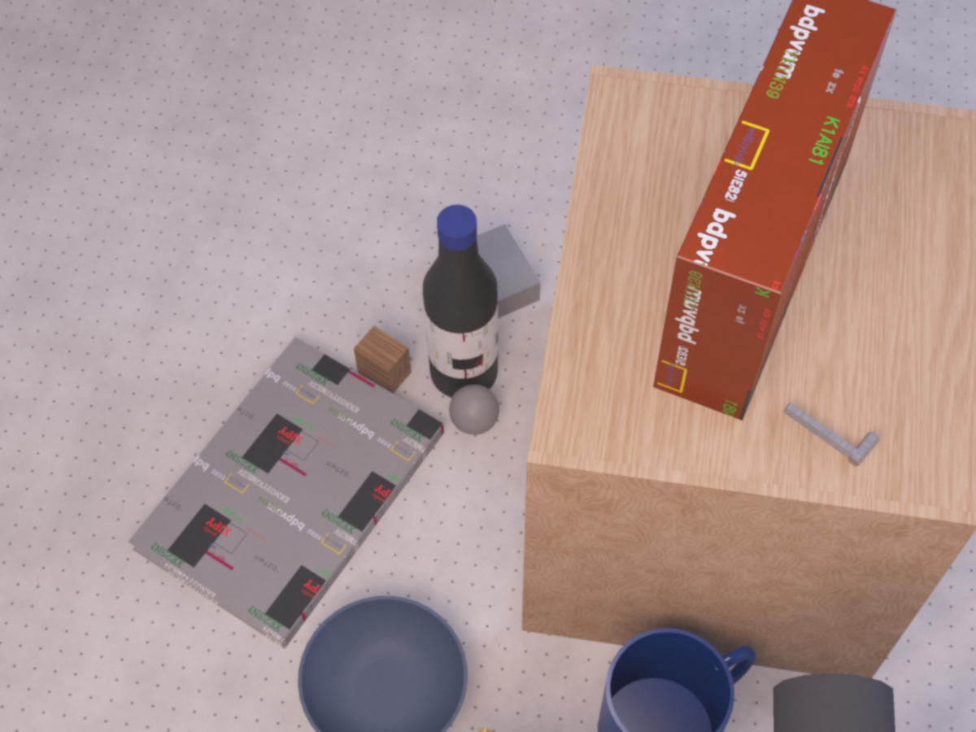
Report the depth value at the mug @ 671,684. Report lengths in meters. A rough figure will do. I'd say 1.2 m.
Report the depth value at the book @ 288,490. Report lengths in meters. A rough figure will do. I'd say 1.3 m.
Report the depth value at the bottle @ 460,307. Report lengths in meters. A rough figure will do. I'd say 1.2 m.
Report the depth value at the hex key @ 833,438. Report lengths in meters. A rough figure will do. I'd say 0.9 m.
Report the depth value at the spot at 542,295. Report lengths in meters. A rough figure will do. I'd say 1.4 m.
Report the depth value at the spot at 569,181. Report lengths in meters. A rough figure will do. I'd say 1.4 m.
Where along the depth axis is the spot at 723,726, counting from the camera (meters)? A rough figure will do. 1.1 m or so.
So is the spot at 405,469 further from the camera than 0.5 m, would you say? Yes.
